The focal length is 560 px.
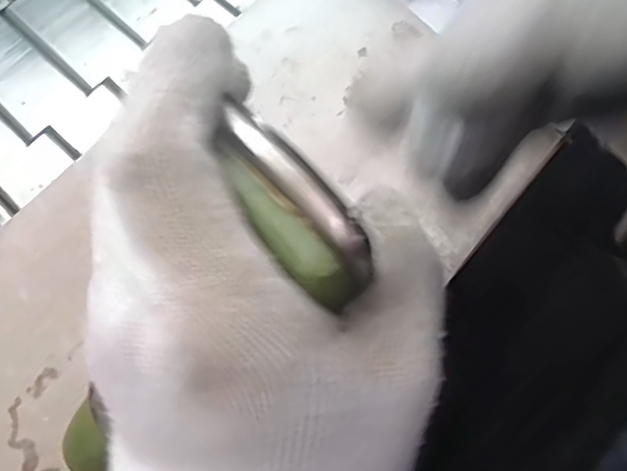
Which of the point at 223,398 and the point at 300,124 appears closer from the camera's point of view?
the point at 223,398

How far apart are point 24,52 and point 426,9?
348mm

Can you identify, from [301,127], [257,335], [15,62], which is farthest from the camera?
[15,62]

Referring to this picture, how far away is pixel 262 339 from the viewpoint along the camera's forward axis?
0.431 feet

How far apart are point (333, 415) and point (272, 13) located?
36.8 cm

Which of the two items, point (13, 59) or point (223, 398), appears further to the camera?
point (13, 59)

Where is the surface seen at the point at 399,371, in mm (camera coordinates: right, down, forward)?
(23, 36, 153)

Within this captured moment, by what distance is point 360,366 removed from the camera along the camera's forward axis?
14.7 centimetres

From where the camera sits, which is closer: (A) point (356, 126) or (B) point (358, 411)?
(B) point (358, 411)

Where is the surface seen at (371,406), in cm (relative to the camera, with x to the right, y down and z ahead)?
(1.5, 4.3, 14.8)

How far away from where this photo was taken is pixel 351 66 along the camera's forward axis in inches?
16.75

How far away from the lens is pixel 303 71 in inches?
16.59

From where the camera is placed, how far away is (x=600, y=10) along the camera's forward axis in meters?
0.090

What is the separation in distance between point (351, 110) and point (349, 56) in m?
0.048

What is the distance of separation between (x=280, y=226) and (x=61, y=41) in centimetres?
44.2

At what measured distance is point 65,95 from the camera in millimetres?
474

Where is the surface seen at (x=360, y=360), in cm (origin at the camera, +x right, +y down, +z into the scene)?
(1.2, 3.2, 14.8)

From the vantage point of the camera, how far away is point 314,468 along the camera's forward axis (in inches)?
5.56

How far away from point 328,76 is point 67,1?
0.880 ft

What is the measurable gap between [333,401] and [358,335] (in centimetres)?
1.8

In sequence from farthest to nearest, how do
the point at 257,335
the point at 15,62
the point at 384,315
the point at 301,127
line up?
the point at 15,62, the point at 301,127, the point at 384,315, the point at 257,335

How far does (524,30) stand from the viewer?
0.100 m

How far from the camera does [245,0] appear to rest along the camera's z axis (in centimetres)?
50.9
